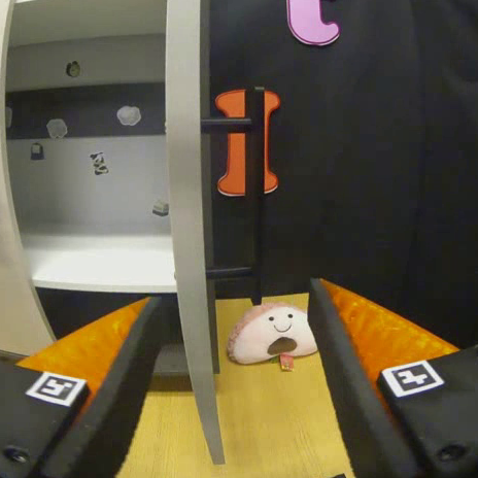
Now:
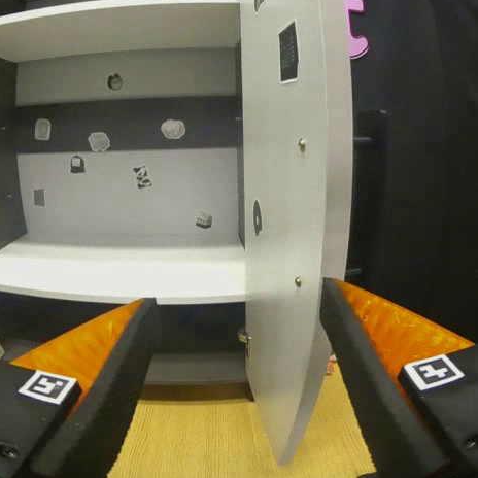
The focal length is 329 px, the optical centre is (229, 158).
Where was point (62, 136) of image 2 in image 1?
[22, 123]
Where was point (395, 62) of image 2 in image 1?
[369, 50]
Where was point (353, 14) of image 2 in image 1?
[324, 0]
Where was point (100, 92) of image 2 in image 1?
[59, 79]
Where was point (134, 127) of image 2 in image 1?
[90, 114]
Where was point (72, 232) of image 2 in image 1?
[33, 218]
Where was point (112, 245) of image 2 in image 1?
[68, 232]
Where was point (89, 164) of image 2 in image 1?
[47, 151]
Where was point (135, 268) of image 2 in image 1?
[83, 254]
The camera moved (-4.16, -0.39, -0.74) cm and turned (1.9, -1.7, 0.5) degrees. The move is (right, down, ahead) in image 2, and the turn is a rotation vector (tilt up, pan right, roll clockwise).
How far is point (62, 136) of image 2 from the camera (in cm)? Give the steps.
Same point in image 1: (22, 123)
Lens distortion: too large to triangulate
Depth: about 37.2 cm
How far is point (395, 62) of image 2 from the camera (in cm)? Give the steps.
Same point in image 1: (369, 50)
Lens distortion: too large to triangulate
Depth: about 49.6 cm
